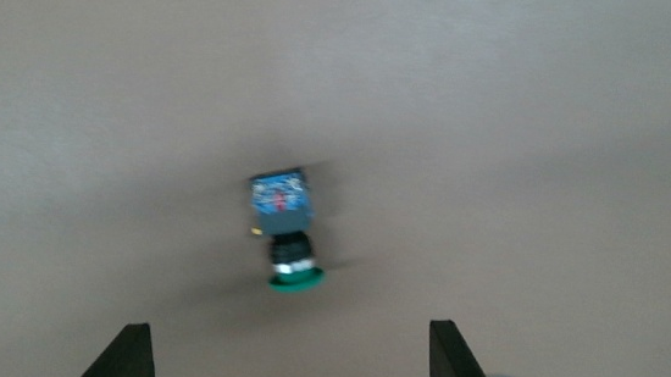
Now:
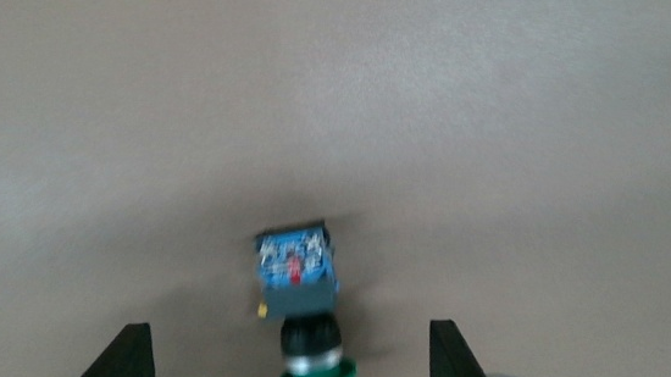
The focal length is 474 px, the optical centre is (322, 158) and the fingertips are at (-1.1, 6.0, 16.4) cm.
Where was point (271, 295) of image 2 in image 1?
[263, 220]
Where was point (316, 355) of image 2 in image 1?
[296, 260]
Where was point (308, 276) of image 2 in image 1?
[290, 206]
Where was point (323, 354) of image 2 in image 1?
[301, 259]
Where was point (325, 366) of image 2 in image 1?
[302, 268]
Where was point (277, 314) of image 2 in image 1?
[267, 232]
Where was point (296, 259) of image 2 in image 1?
[281, 195]
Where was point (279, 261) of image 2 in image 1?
[269, 197]
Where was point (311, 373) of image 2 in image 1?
[292, 273]
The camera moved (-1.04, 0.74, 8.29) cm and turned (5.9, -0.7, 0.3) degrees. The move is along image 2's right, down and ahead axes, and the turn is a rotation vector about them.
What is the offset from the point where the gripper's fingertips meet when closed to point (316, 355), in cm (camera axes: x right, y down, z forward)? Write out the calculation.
In image 1: (296, 260)
Lens distortion: small
With the camera's turn undone = (296, 260) rotated by (-5.9, 0.7, -0.3) degrees = (302, 312)
Disparity in y = 312 − 355 = -43 px
Pixels from centre = 312 − 158 = 154 px
Depth = (focal length × move down − pixels from centre × move ahead) / disparity = (474 × 0.74 − 154 × 8.29) / (-43) = (350.76 − 1276.66) / (-43) = -925.9 / (-43) = 21.5 cm
Right of the camera = (x − centre x) × depth / focal length = (316 − 322) × 21.5 / 474 = -0.3 cm
Down from the camera = (y − centre y) × depth / focal length = (355 − 158) × 21.5 / 474 = 8.9 cm
From the fingertips = (right, down, depth) − fingertips = (-0.3, 8.9, 21.5) − (-1.1, 6.0, 16.4) = (0.8, 2.9, 5.1) cm
Would the fingertips close on that exact spot? no
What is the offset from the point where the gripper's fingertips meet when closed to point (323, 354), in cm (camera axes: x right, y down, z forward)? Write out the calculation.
In image 1: (301, 259)
Lens distortion: small
With the camera's turn undone = (301, 259) rotated by (-5.9, 0.7, -0.3) degrees = (307, 311)
Disparity in y = 311 − 354 = -43 px
Pixels from centre = 311 − 158 = 153 px
Depth = (focal length × move down − pixels from centre × move ahead) / disparity = (474 × 0.74 − 153 × 8.29) / (-43) = (350.76 − 1268.37) / (-43) = -917.61 / (-43) = 21.3 cm
Right of the camera = (x − centre x) × depth / focal length = (323 − 322) × 21.3 / 474 = 0.0 cm
Down from the camera = (y − centre y) × depth / focal length = (354 − 158) × 21.3 / 474 = 8.8 cm
From the fingertips = (right, down, depth) − fingertips = (0.0, 8.8, 21.3) − (-1.1, 6.0, 16.4) = (1.1, 2.8, 4.9) cm
Would the fingertips close on that exact spot? no
